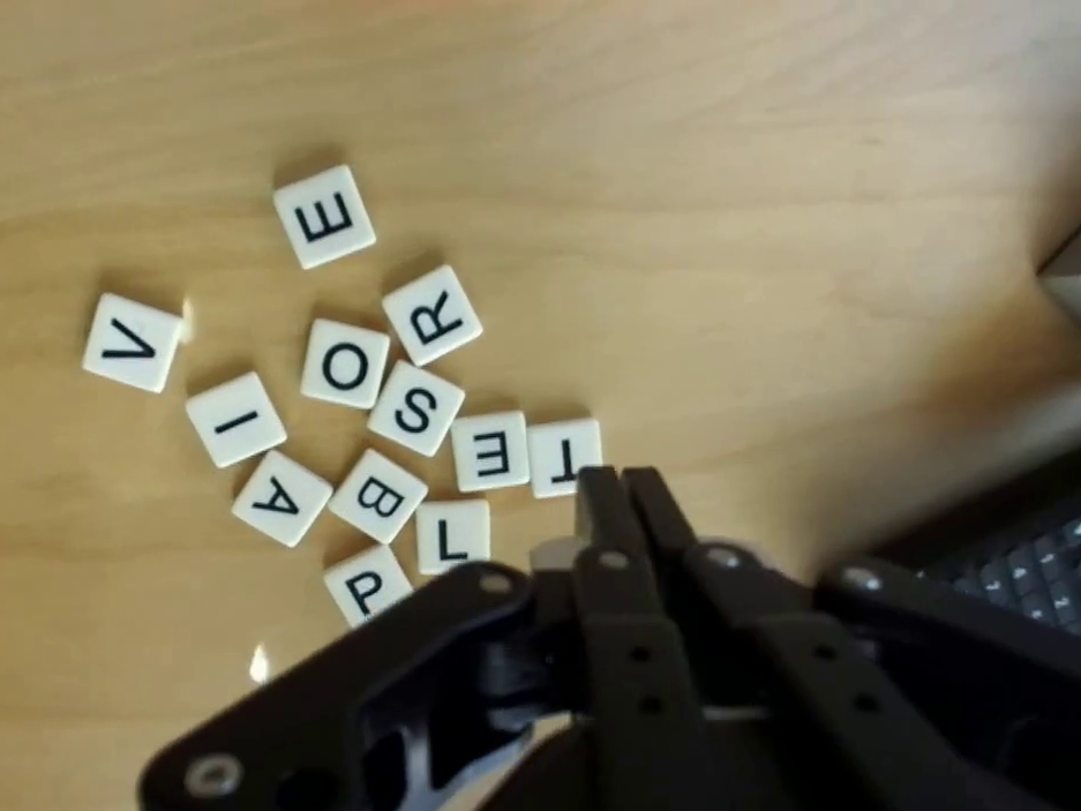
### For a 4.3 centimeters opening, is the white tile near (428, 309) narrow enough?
yep

